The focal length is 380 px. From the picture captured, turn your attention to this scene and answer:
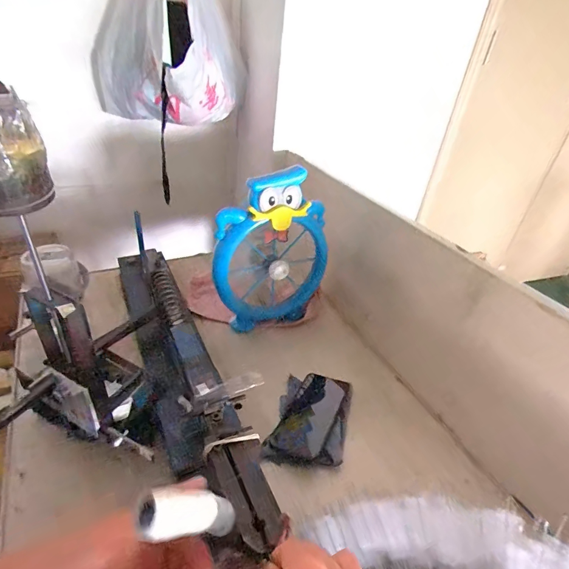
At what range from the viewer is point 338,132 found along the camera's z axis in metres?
1.218

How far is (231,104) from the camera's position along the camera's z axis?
103.2 cm

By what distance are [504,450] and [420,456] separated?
0.387 ft

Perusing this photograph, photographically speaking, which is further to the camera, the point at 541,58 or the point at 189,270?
the point at 541,58

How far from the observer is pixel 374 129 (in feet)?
4.374

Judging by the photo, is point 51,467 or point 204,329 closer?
point 51,467

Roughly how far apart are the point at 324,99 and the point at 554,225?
5.993 feet

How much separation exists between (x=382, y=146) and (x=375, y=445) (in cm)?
114.3

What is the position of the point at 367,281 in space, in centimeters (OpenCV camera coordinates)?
(16.9, -0.6, 76.5)

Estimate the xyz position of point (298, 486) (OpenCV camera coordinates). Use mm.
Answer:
(20, 277, 516)

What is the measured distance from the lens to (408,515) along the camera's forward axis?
374 mm

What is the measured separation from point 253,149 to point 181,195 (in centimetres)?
32.2

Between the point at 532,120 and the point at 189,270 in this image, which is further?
the point at 532,120

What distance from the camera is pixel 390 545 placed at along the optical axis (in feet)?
1.209

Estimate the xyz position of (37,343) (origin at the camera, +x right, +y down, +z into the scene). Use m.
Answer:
(-0.465, 0.112, 0.708)

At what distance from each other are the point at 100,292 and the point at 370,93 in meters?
1.009

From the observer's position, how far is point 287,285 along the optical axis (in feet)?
2.805

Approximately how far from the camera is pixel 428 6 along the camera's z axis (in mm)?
1151

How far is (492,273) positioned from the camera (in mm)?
516

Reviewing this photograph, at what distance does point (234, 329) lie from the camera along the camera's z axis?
773 millimetres

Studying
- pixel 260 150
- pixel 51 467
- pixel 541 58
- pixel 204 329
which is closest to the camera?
pixel 51 467

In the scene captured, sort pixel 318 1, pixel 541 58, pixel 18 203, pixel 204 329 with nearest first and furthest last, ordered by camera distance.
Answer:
1. pixel 18 203
2. pixel 204 329
3. pixel 318 1
4. pixel 541 58

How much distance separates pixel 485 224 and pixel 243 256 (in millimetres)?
1855
